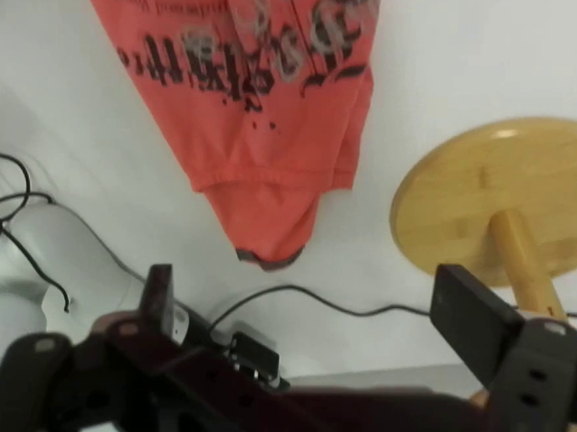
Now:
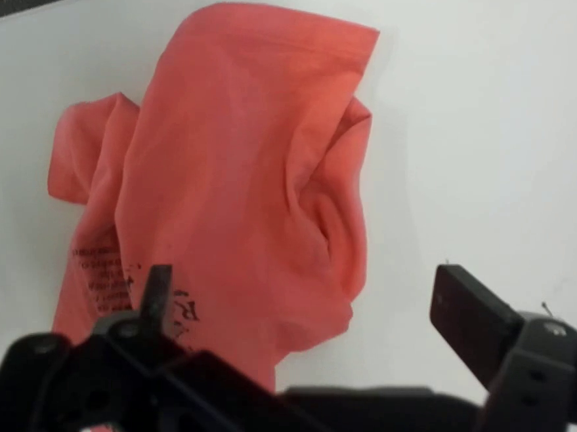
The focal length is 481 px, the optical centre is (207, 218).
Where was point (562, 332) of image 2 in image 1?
on the gripper
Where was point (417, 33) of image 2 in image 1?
out of view
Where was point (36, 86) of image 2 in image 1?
out of view
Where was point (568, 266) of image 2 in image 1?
out of view
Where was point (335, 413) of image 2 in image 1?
on the gripper
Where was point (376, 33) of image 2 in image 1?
out of view
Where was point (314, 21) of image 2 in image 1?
out of view
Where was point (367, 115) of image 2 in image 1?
out of view
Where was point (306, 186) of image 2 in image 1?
out of view
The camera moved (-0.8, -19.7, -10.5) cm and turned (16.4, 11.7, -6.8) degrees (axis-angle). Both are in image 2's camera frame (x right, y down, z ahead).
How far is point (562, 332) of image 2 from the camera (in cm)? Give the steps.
In image 1: it moves with the camera, so can't triangulate
Depth: about 11.3 cm
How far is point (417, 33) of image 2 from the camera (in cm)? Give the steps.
In image 1: out of view, so can't triangulate
Depth: about 30.3 cm
